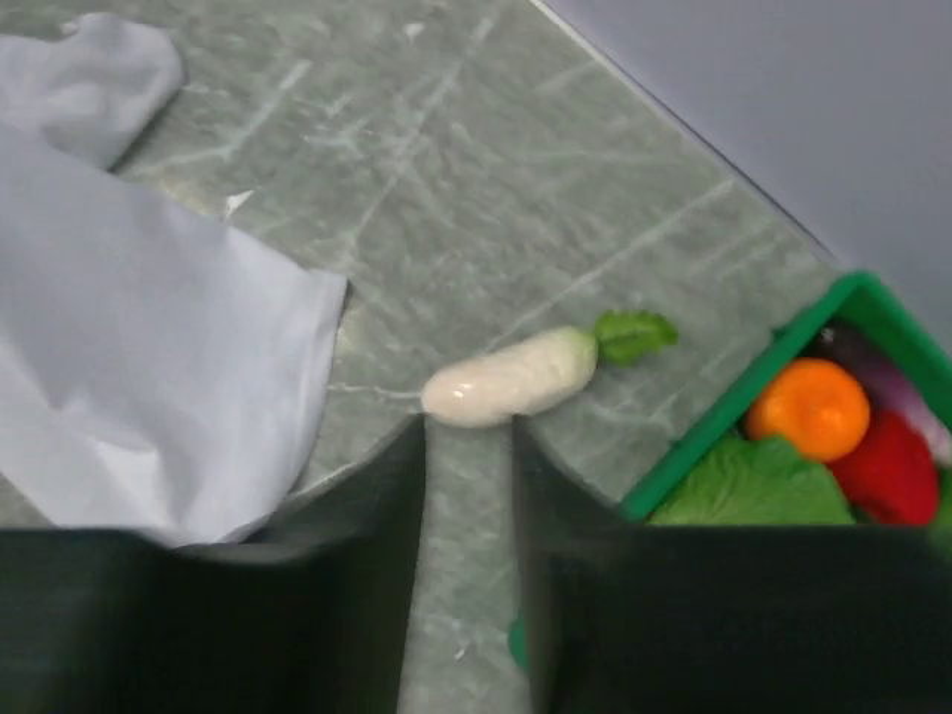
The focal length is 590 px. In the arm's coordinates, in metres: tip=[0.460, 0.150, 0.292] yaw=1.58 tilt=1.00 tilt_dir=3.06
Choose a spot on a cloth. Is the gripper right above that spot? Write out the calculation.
Cloth: at (167, 342)
Spot straight below the gripper: (430, 425)
Error right in the picture: about -0.185 m
Error up in the picture: about 0.057 m
Picture right, in the arm's axes = (cos(yaw), sin(yaw)) = (cos(1.58), sin(1.58)) = (-0.009, 1.000)
Picture up, in the arm's axes = (-sin(yaw), cos(yaw)) = (-1.000, -0.009)
Move = error right * picture right + error up * picture up = -0.185 * (-0.009, 1.000) + 0.057 * (-1.000, -0.009) = (-0.055, -0.186) m
Goal = tip + move = (0.460, 0.150) + (-0.055, -0.186) = (0.405, -0.036) m
Length of the move = sqrt((-0.055)^2 + (-0.186)^2) = 0.194 m
Lined up (within 0.02 m)? 0.194 >= 0.02, so no
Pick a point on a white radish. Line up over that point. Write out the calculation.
White radish: at (527, 378)
Spot straight below the gripper: (430, 425)
Error right in the picture: about 0.061 m
Error up in the picture: about 0.031 m
Picture right, in the arm's axes = (cos(yaw), sin(yaw)) = (cos(1.58), sin(1.58)) = (-0.009, 1.000)
Picture up, in the arm's axes = (-sin(yaw), cos(yaw)) = (-1.000, -0.009)
Move = error right * picture right + error up * picture up = 0.061 * (-0.009, 1.000) + 0.031 * (-1.000, -0.009) = (-0.032, 0.061) m
Goal = tip + move = (0.460, 0.150) + (-0.032, 0.061) = (0.428, 0.211) m
Length of the move = sqrt((-0.032)^2 + 0.061^2) = 0.069 m
Already lined up (within 0.02 m)? 0.069 >= 0.02, so no
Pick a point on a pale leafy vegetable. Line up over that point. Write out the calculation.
Pale leafy vegetable: at (748, 482)
Spot straight below the gripper: (430, 425)
Error right in the picture: about 0.196 m
Error up in the picture: about -0.036 m
Picture right, in the arm's axes = (cos(yaw), sin(yaw)) = (cos(1.58), sin(1.58)) = (-0.009, 1.000)
Picture up, in the arm's axes = (-sin(yaw), cos(yaw)) = (-1.000, -0.009)
Move = error right * picture right + error up * picture up = 0.196 * (-0.009, 1.000) + (-0.036) * (-1.000, -0.009) = (0.034, 0.196) m
Goal = tip + move = (0.460, 0.150) + (0.034, 0.196) = (0.494, 0.346) m
Length of the move = sqrt(0.034^2 + 0.196^2) = 0.199 m
Already lined up (within 0.02 m)? 0.199 >= 0.02, so no
